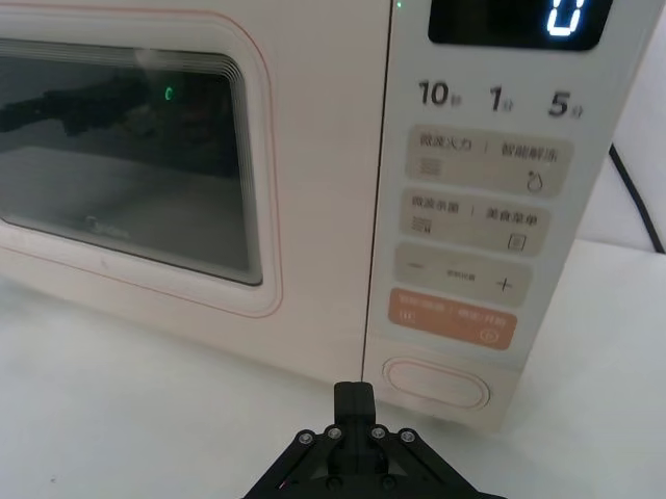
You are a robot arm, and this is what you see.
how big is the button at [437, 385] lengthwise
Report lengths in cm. 5.7 cm
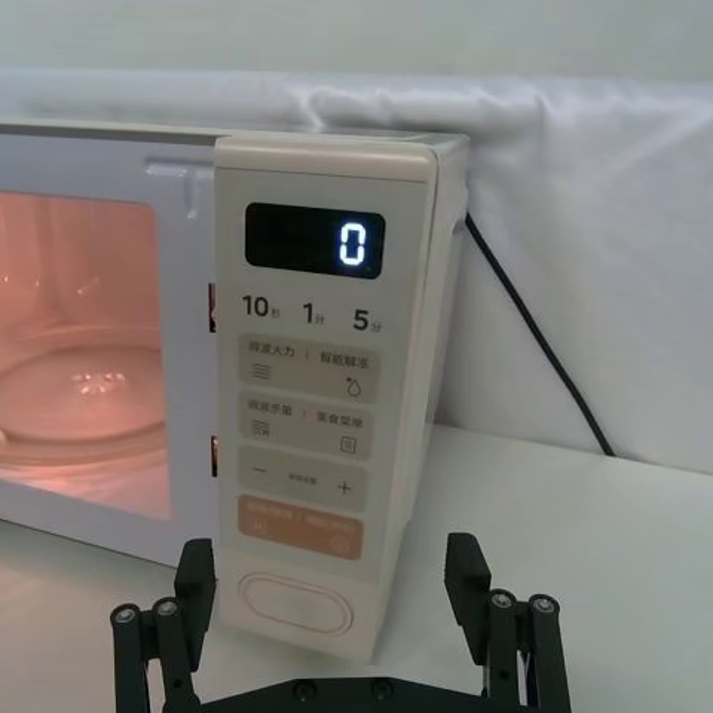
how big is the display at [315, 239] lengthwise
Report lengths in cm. 5.3 cm
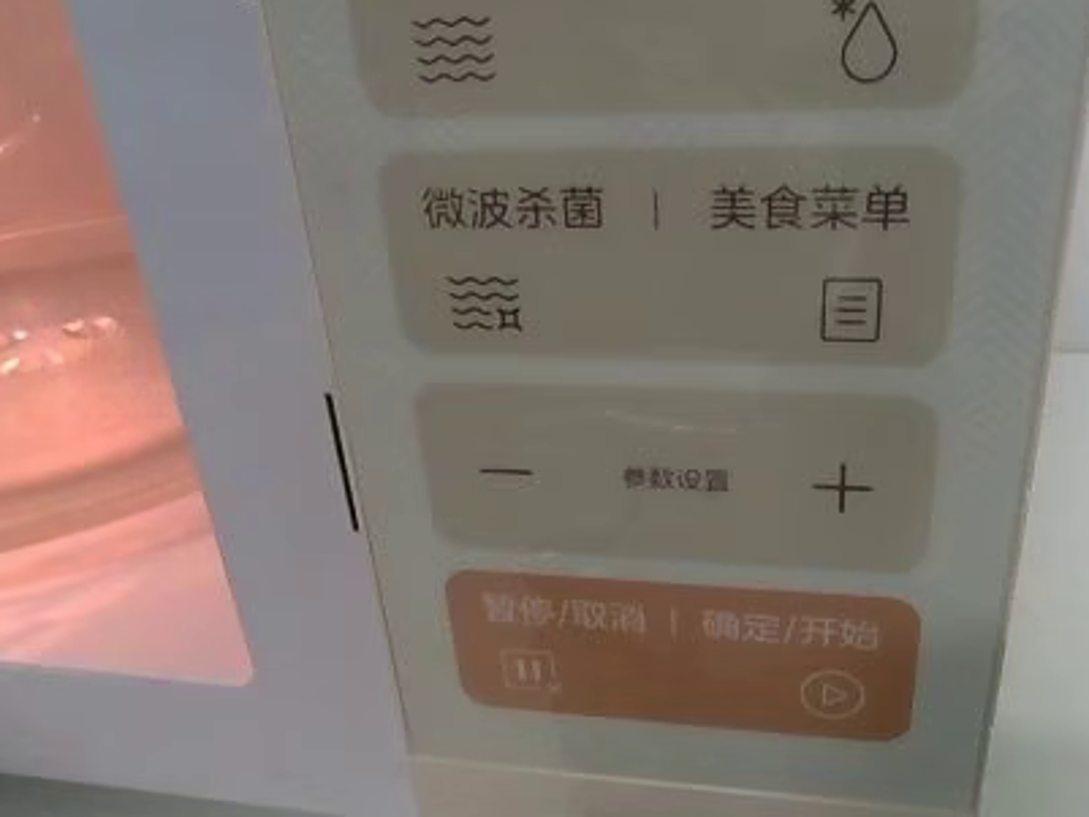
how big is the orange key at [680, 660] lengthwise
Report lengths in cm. 5.9 cm
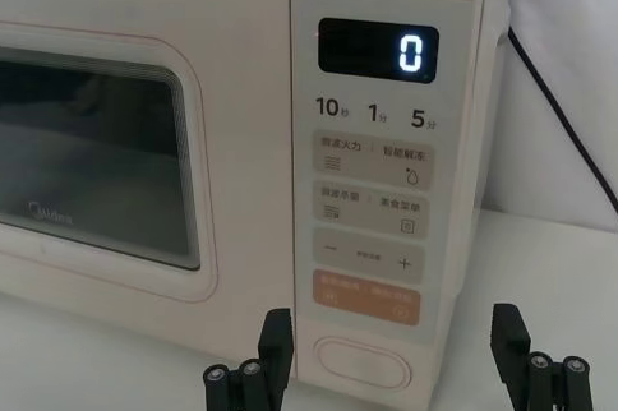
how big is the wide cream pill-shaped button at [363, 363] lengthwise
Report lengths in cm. 5.6 cm
